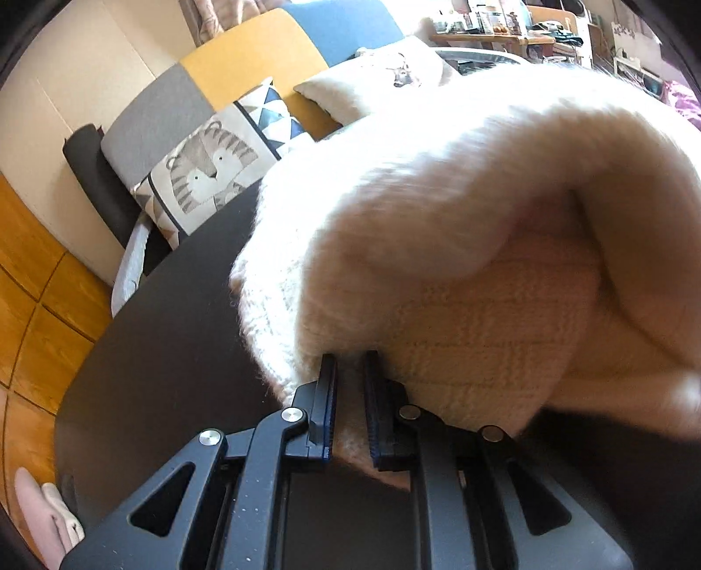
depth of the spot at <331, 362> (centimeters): 11
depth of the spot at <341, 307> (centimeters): 10
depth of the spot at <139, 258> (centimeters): 50
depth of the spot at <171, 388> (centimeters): 18
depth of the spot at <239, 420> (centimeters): 14
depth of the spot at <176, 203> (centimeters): 57
